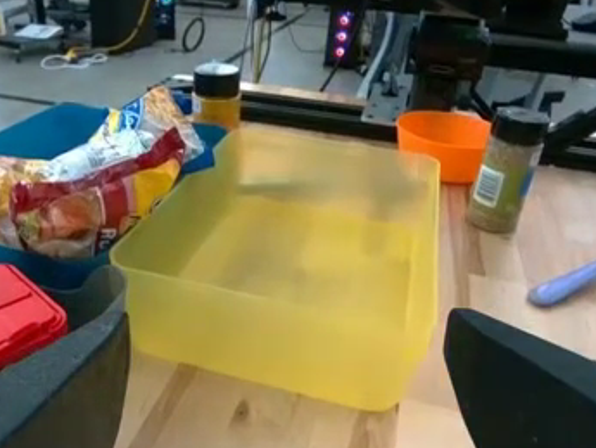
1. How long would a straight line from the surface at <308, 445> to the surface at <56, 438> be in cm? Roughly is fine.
That's roughly 24 centimetres.
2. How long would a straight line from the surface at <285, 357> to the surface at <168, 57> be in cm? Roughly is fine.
That's roughly 406 centimetres.
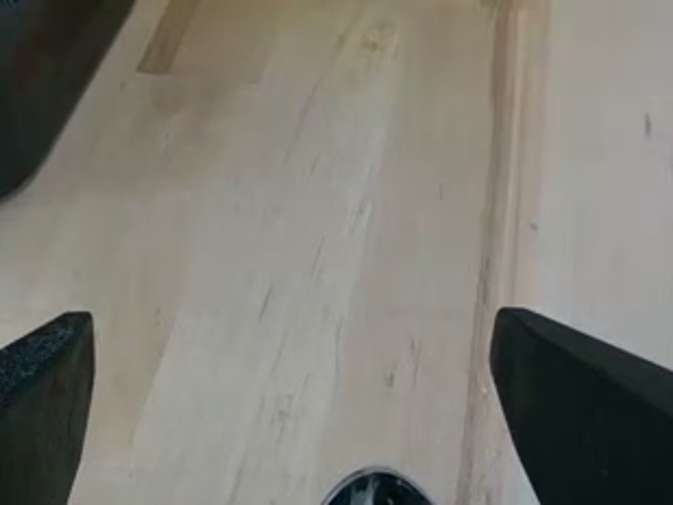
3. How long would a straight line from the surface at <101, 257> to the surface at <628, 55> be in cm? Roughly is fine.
That's roughly 17 centimetres.
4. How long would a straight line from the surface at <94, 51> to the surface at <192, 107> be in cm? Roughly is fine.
That's roughly 4 centimetres.
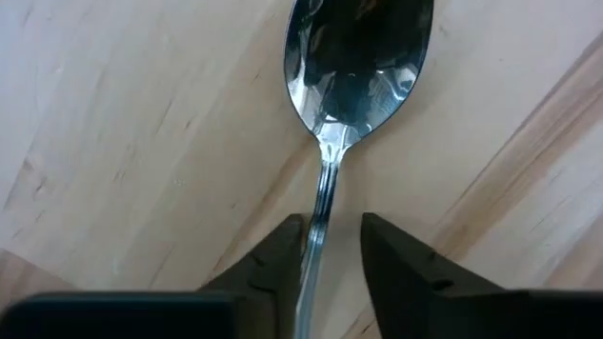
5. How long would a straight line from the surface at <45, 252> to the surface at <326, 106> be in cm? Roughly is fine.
That's roughly 11 centimetres.
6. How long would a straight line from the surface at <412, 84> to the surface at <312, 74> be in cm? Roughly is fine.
That's roughly 3 centimetres.
